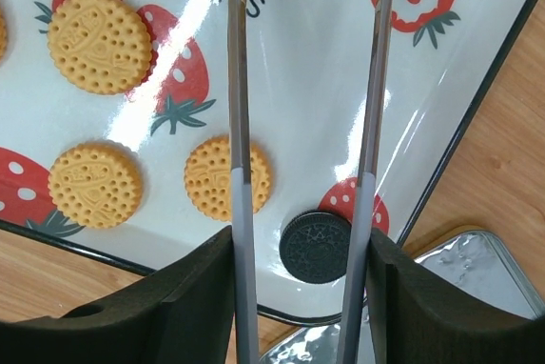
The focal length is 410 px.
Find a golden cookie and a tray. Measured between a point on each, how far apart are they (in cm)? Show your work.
Golden cookie: pixel (99, 41), depth: about 19.8 cm
Tray: pixel (24, 115), depth: about 21.7 cm
Offset across the image: about 6.0 cm
Depth offset = 21.7 - 19.8 = 1.9 cm
Total distance = sqrt(offset across the image^2 + depth offset^2) = sqrt(6.0^2 + 1.9^2) = 6.3 cm
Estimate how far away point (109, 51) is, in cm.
20.0
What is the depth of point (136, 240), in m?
0.240
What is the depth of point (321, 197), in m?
0.241
